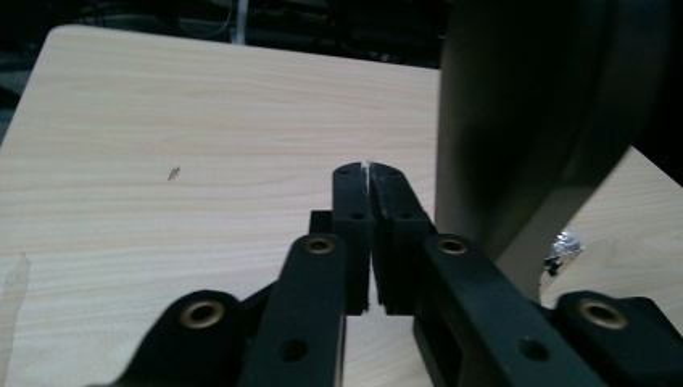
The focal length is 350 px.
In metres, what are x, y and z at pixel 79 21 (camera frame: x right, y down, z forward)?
(-1.071, -0.703, 1.418)

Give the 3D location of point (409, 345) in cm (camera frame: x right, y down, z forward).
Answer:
(4.6, 10.2, 23.3)

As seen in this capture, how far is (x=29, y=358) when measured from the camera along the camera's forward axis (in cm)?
17.2

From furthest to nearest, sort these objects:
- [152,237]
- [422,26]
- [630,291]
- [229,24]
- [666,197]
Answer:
1. [229,24]
2. [422,26]
3. [666,197]
4. [630,291]
5. [152,237]

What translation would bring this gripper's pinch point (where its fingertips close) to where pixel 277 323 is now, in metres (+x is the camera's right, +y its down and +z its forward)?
(-0.020, 0.019, -0.056)

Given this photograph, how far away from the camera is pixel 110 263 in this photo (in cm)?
21.3

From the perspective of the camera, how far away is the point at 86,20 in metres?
1.436

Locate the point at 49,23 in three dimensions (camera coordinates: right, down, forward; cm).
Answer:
(-97.1, -56.6, 115.4)

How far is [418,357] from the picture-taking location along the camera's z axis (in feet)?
0.753

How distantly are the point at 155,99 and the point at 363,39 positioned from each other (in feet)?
3.129

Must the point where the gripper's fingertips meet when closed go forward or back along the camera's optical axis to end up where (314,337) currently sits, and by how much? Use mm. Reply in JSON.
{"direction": "back", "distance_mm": 59}

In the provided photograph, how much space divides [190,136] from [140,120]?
0.144 ft

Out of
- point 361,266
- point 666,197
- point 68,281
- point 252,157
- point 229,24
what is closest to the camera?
point 361,266

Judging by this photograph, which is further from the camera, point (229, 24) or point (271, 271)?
point (229, 24)

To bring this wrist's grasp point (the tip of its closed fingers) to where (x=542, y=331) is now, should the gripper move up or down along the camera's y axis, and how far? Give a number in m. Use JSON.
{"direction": "down", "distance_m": 0.019}

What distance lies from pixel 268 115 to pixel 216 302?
1.032 feet

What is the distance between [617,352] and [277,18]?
218.7cm

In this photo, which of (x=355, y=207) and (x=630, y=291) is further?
(x=630, y=291)

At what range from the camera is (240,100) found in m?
0.357

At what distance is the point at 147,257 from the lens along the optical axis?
22.3 centimetres

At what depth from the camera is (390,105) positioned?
43.6 centimetres

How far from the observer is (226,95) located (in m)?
0.355

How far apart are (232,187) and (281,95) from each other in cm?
14.7

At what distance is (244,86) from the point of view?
1.233 feet

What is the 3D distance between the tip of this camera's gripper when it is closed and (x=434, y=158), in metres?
0.294

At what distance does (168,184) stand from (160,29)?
1614 mm
